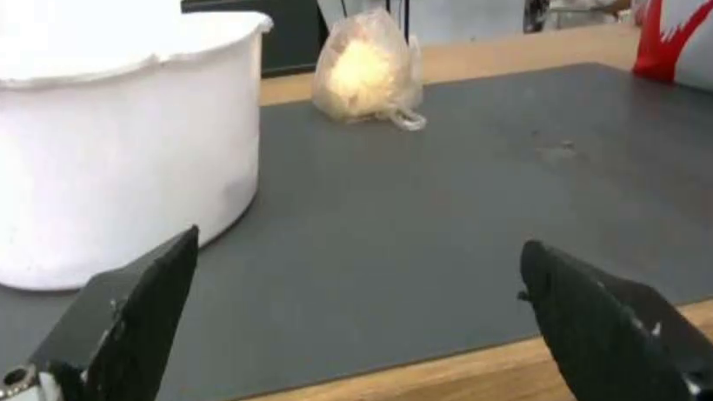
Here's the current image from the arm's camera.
How far is the bag @ (368, 75) from where the picture was taken? [metres]
0.410 meters, roughly.
In this image, is the bag @ (368, 75) narrower than 0.07 meters? (Y/N)
N
